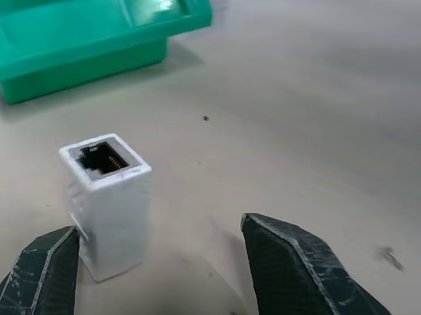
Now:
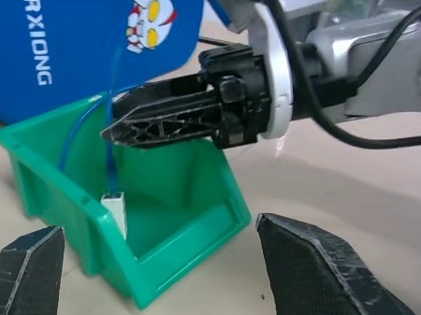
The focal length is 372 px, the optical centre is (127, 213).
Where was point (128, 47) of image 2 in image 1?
out of view
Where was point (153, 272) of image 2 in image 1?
[28, 32]
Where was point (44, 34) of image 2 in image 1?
out of view
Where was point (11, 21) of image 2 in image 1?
out of view
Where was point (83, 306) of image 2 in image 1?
out of view
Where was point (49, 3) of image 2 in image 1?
out of view
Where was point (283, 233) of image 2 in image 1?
on the gripper
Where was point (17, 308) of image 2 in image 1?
on the gripper
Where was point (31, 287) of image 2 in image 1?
on the gripper
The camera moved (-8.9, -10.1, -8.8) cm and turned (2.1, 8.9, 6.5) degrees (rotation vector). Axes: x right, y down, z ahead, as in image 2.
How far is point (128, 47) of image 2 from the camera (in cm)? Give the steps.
In image 1: out of view, so can't triangulate
Depth ≈ 47.6 cm
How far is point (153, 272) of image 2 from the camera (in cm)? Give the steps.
In image 1: (28, 32)
Lens distortion: small
Corrected for the turn = (28, 32) rotated by (-2.1, -8.9, -6.5) degrees = (-55, 54)
Parallax in y = 54 - 272 = -218 px
Pixels from centre = 54 - 213 = -159 px
Depth = (focal length · move down - pixels from centre · move ahead) / parallax = (372 · (-10.1) - (-159) · (-8.8)) / (-218) = (-3757.2 - 1399.2) / (-218) = -5156.4 / (-218) = 23.7 cm
